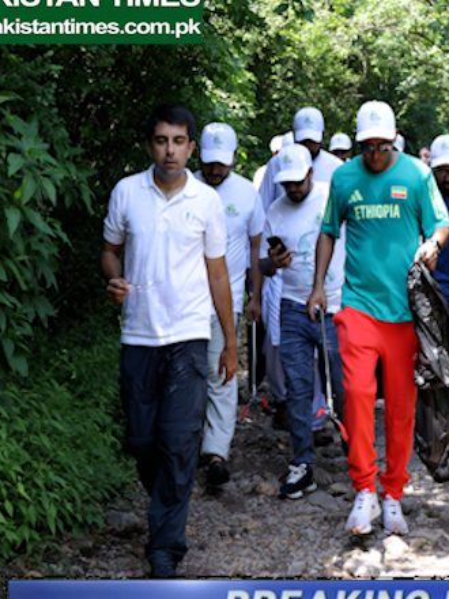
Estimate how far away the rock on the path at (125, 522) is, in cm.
643.4
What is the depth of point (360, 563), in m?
6.012
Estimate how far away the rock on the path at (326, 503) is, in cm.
716.6
